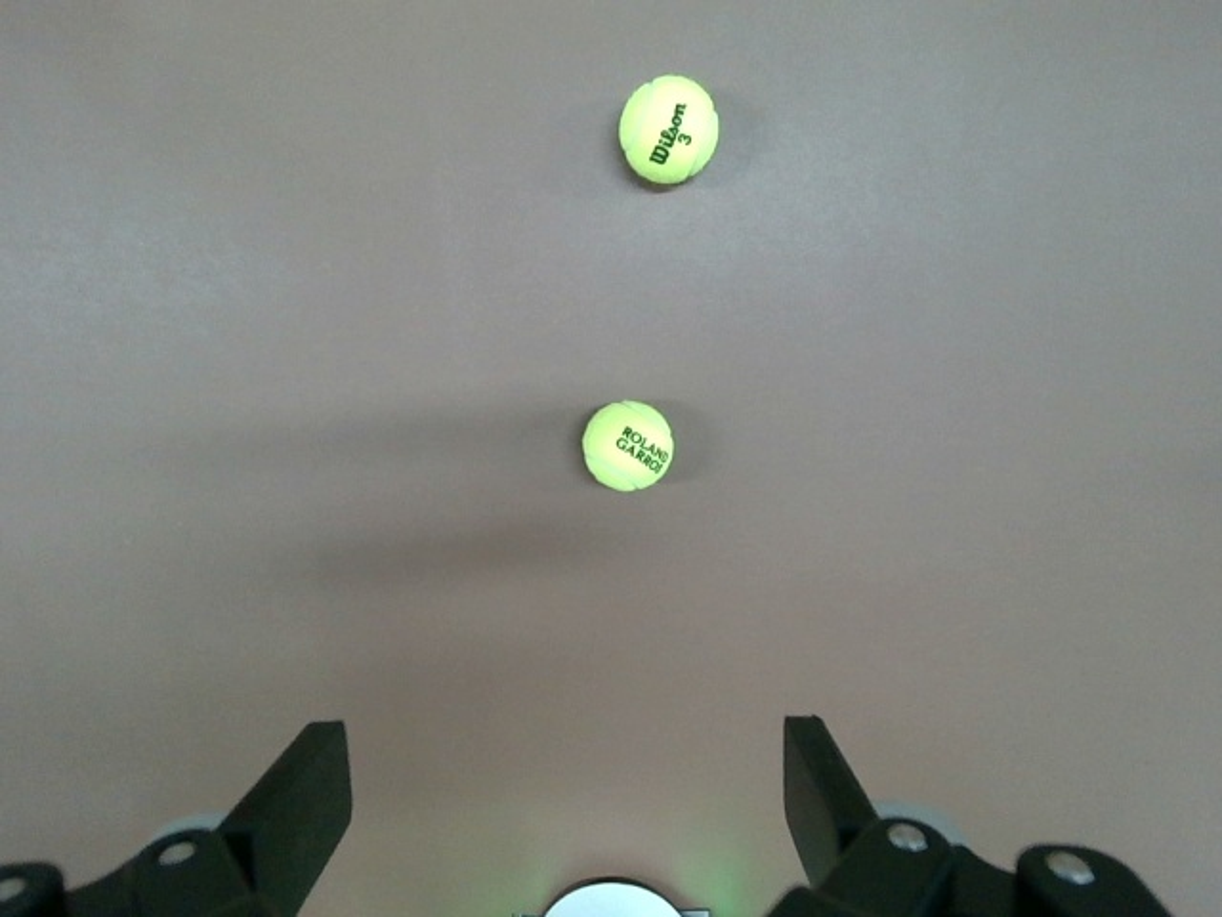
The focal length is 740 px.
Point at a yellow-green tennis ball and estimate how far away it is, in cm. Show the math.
Pixel: (669, 123)
Endpoints: (646, 84), (691, 174)
Apparent size = √((691 − 646)² + (174 − 84)²) = 101 px
Actual size ≈ 6.5 cm
Depth = focal length × actual size ÷ apparent size = 740 × 6.5 ÷ 101 = 47.6 cm
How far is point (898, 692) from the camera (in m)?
0.645
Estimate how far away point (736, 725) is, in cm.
65.5
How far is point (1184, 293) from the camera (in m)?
0.565
